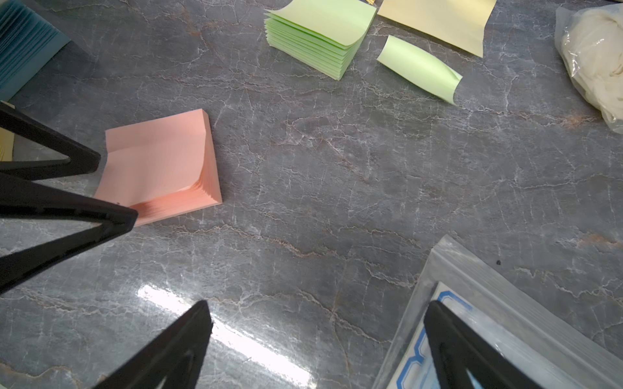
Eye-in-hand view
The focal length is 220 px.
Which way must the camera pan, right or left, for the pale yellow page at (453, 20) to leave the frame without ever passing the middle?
left
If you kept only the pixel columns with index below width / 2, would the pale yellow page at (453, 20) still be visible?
no
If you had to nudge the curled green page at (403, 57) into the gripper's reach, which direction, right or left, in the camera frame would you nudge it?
left
